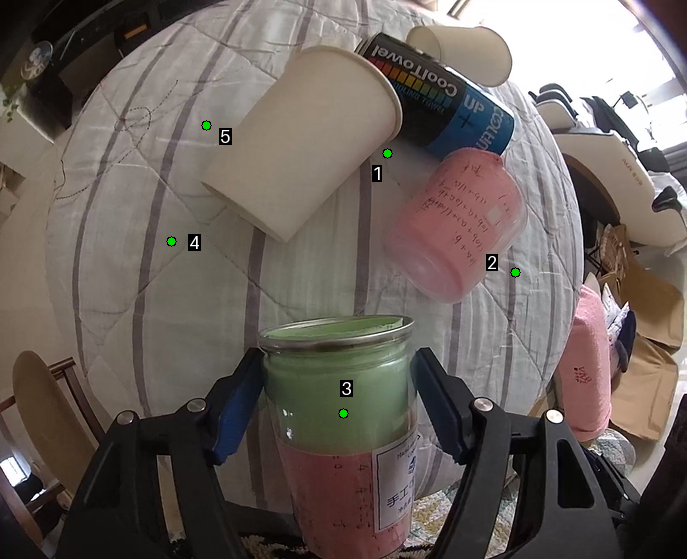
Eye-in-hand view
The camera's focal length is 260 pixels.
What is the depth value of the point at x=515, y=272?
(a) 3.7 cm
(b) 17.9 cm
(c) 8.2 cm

b

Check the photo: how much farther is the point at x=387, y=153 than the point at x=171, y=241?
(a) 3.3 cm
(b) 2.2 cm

a

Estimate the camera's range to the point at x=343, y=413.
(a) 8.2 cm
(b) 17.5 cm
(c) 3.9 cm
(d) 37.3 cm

a

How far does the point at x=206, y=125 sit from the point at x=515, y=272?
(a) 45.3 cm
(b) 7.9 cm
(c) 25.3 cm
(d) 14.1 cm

c

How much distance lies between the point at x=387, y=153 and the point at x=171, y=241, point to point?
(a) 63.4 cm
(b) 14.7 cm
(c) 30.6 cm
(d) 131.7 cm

b

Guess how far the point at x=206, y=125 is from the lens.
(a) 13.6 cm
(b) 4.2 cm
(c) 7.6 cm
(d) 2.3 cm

a

